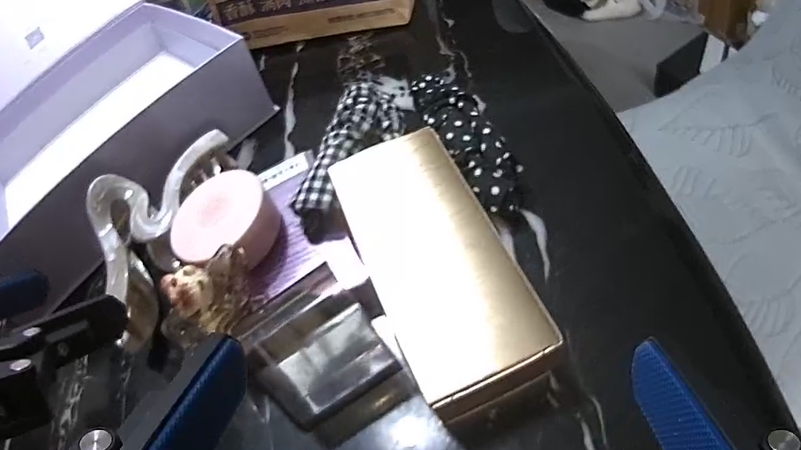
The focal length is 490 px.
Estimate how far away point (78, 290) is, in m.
0.227
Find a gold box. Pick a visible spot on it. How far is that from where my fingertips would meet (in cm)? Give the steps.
Where the fingertips would meet: at (444, 329), depth ≈ 12.9 cm
Gold box: at (450, 264), depth ≈ 15.7 cm
Ahead = object depth − fingertip depth = 15.7 − 12.9 = 2.8 cm
Right of the fingertips ≈ 0.2 cm
Down from the fingertips ≈ -1.4 cm
Distance = √(ahead² + right² + down²) = √(2.8² + 0.2² + (-1.4)²) = 3.1 cm
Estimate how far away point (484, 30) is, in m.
0.329
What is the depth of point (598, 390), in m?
0.158
